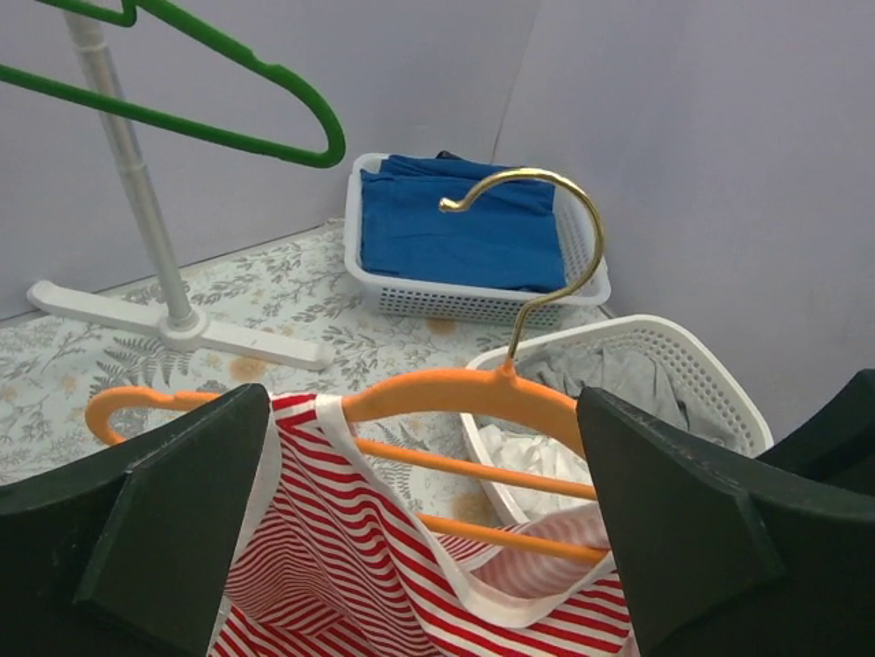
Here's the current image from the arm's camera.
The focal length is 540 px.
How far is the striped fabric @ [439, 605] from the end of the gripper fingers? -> 168 millimeters
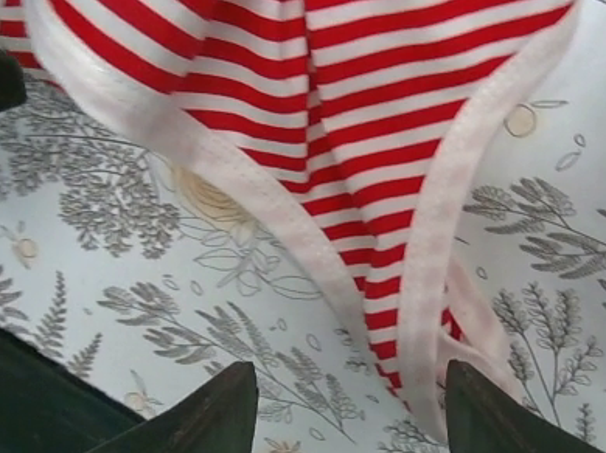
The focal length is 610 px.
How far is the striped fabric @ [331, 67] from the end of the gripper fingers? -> 89 millimeters
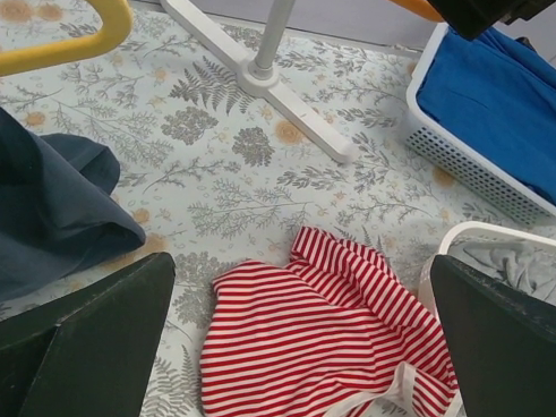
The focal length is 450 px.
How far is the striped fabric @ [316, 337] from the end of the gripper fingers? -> 366 millimeters
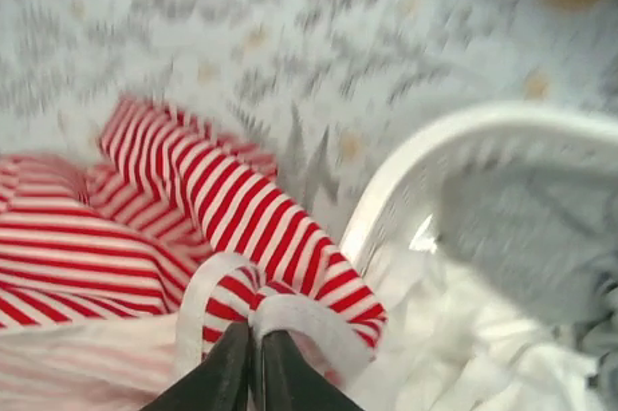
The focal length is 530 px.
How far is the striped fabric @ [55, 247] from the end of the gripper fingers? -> 185 millimeters
